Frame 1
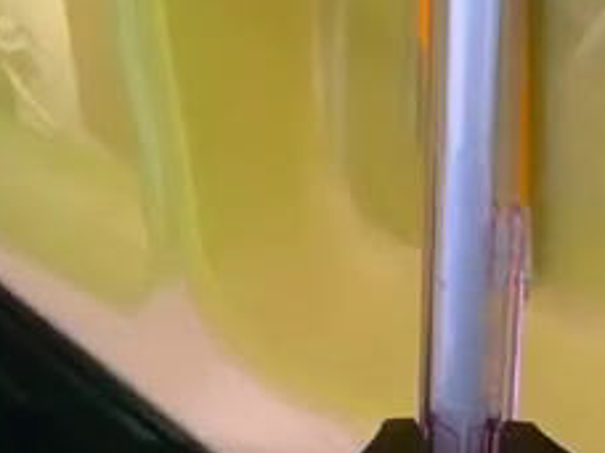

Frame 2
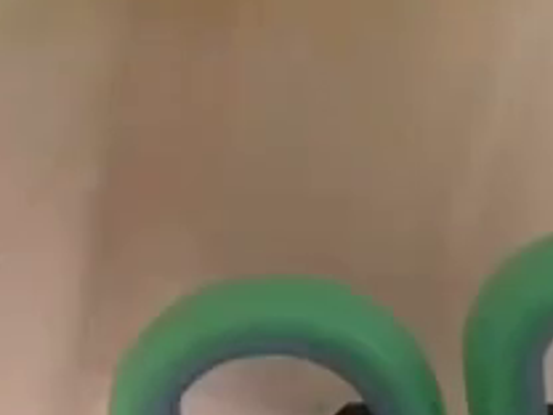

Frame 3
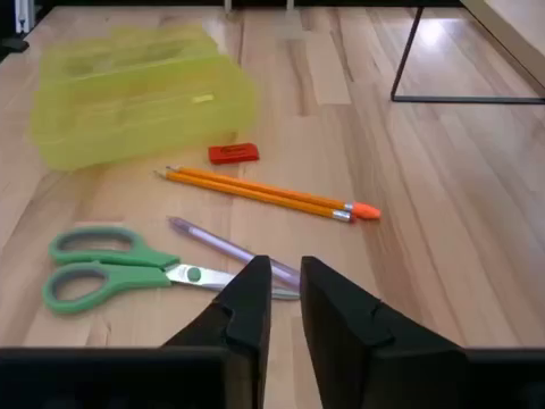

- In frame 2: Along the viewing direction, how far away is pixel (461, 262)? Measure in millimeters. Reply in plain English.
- I'd say 119 mm.
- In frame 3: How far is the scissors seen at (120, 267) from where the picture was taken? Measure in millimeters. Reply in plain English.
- About 264 mm from the camera.
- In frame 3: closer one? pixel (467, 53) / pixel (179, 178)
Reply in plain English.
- The nearer one is pixel (179, 178).
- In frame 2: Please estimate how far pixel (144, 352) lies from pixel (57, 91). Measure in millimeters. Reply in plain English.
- Looks like 37 mm.
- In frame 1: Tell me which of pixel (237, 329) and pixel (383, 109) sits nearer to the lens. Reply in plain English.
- Pixel (383, 109) is closest.
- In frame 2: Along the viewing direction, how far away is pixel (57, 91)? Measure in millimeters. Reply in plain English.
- Maybe 119 mm.
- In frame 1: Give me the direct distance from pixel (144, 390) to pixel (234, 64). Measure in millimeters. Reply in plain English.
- About 125 mm.
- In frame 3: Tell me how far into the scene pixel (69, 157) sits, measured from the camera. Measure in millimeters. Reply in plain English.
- I'd say 341 mm.
